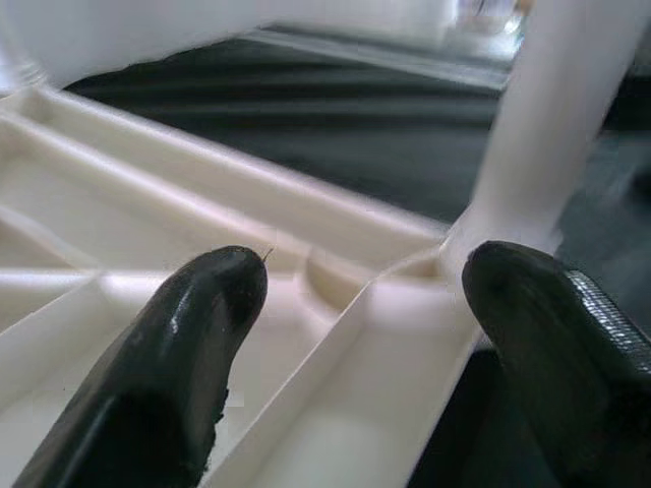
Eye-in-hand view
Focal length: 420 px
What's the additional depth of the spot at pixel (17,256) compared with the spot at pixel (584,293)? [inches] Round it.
about 7 inches
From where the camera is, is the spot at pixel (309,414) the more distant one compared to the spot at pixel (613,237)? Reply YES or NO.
NO
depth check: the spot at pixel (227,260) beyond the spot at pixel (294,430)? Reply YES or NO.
NO
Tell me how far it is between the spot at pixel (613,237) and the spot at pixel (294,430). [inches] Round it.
about 9 inches
